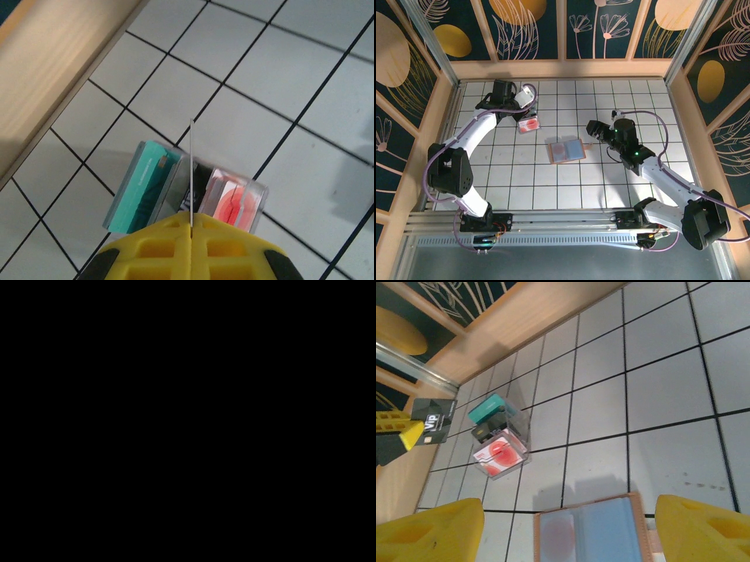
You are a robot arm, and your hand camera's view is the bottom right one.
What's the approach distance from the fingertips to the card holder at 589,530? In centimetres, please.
Approx. 11.9 cm.
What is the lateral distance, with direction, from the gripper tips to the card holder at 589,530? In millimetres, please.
Probably 29 mm right.
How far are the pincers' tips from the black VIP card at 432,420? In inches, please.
It measures 11.4 in.
